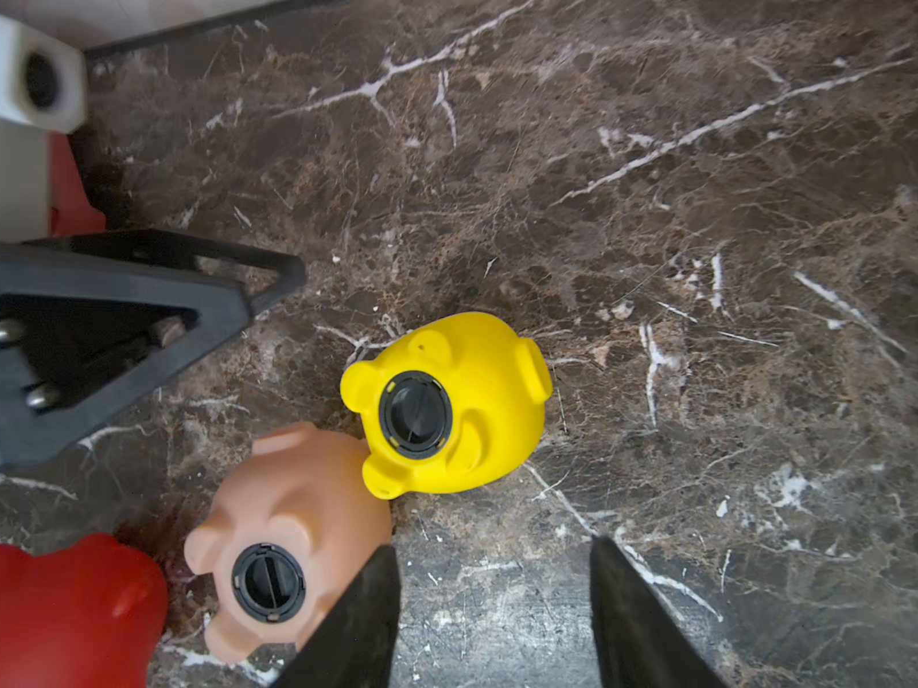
> Looking at the image, how far left or right of the fingertips is the small round black stopper located at x=414, y=407?
A) 47 mm right B) 47 mm left
B
> With 76 mm more along my pointing direction, would I still be short of the small round black stopper located at x=414, y=407?
A) No B) Yes
B
